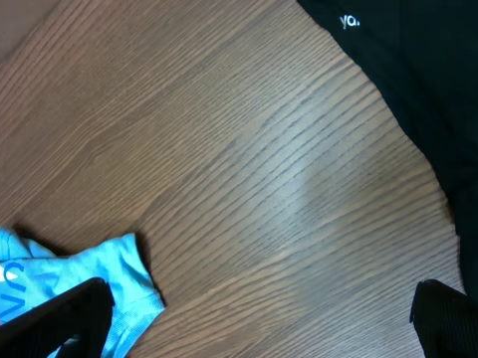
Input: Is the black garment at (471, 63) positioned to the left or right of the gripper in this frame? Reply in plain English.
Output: Right.
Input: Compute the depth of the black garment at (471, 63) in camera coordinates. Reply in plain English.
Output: That's 0.261 metres.
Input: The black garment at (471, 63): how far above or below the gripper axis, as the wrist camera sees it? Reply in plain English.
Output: I'd say 0.048 metres up.
